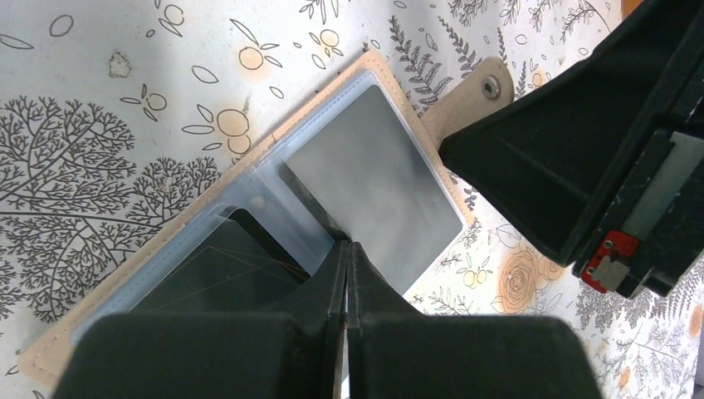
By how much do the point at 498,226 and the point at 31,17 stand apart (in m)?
0.217

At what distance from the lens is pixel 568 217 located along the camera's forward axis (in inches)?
4.78

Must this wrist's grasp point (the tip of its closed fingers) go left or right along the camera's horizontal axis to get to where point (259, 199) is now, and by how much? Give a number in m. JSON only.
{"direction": "left", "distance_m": 0.033}

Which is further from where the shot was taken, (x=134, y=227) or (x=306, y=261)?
(x=306, y=261)

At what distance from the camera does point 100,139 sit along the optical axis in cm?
10.8

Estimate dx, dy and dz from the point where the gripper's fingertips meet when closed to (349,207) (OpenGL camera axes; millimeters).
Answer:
(0, 17, -3)

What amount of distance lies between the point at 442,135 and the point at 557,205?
2.73 inches

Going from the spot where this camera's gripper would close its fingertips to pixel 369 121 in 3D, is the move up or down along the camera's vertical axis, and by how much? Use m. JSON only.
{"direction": "up", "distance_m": 0.054}

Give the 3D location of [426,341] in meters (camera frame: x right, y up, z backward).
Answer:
(0.007, -0.012, -0.032)

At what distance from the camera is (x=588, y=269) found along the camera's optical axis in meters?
0.112

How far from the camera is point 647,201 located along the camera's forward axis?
97 millimetres

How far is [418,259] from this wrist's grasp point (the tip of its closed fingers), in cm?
4.5

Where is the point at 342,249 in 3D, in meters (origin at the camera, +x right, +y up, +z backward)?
(-0.004, -0.017, -0.131)

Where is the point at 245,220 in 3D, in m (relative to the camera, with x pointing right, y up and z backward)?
(-0.040, -0.006, -0.130)

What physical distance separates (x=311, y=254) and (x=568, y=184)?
0.097 meters

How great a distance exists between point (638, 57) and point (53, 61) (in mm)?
163

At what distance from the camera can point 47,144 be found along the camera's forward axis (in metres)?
0.101

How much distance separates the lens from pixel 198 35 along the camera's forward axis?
4.64 inches

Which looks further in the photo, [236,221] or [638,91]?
[236,221]

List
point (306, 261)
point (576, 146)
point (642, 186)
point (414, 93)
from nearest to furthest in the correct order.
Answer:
point (642, 186) < point (576, 146) < point (306, 261) < point (414, 93)

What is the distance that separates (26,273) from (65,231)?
0.015 metres

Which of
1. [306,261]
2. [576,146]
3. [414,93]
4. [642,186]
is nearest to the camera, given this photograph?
[642,186]

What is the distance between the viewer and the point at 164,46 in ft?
0.372

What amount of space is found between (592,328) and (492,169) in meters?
0.227

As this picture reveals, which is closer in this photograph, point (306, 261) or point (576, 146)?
point (576, 146)

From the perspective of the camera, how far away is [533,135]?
12.8 centimetres

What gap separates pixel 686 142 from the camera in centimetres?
8.8
